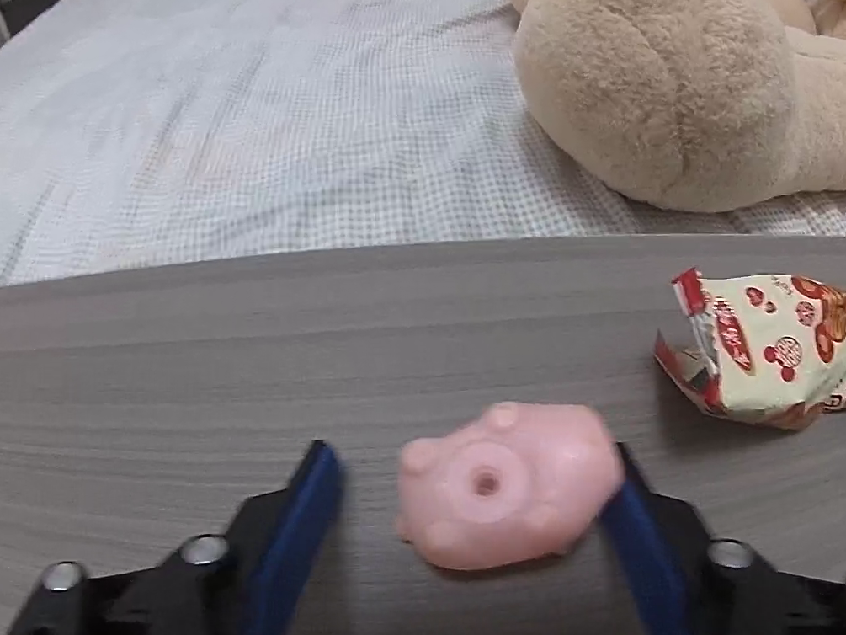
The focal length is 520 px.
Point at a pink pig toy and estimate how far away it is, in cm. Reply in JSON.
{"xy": [511, 487], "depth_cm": 9.6}
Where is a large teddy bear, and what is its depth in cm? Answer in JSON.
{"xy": [806, 34], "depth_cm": 31.9}
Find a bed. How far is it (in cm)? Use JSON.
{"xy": [267, 93], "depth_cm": 42.0}
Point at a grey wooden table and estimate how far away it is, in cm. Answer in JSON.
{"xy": [48, 397], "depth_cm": 13.0}
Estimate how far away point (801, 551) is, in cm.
11.2
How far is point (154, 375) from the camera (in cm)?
13.9
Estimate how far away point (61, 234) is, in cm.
30.9
